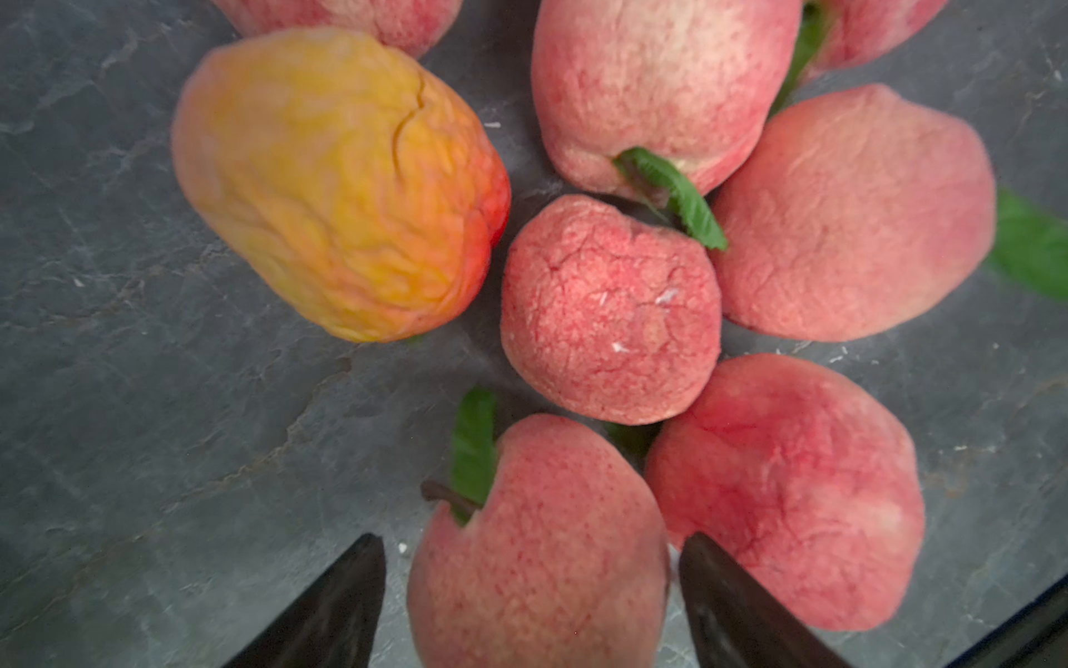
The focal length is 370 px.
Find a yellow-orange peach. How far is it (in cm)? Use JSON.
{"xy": [340, 185], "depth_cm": 6.9}
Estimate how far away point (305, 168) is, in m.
0.067
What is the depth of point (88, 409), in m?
0.114
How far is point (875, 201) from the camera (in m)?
0.091
